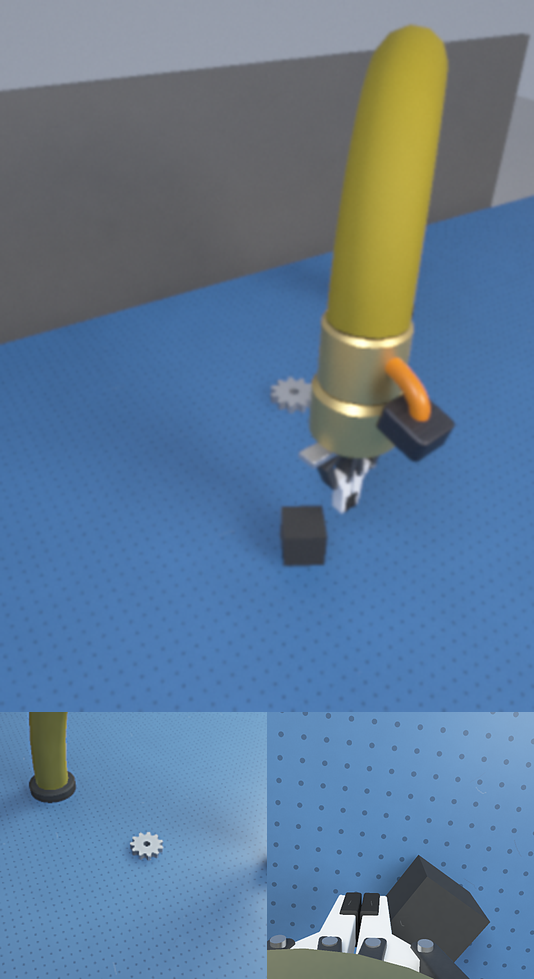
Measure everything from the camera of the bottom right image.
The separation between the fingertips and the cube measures 36 mm.
